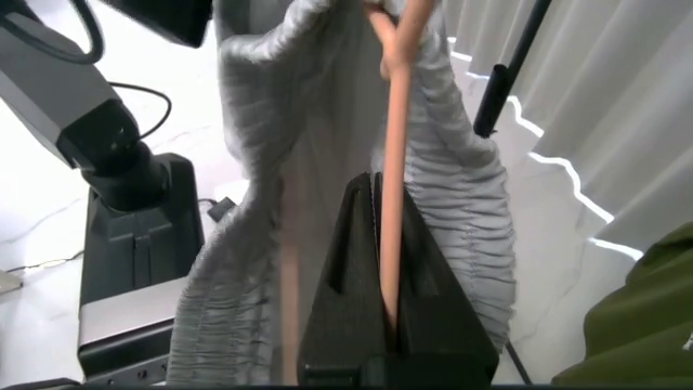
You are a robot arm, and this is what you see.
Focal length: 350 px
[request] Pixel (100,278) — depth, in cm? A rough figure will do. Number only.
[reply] 44
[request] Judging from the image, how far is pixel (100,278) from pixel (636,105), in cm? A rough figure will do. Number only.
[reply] 139
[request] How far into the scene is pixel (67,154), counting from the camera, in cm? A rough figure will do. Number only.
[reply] 39
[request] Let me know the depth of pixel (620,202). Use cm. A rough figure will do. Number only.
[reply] 117
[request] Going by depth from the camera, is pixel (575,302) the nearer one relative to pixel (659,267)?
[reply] No
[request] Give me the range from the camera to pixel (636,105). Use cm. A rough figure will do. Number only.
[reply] 104
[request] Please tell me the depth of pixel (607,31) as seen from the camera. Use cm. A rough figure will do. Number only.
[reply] 102
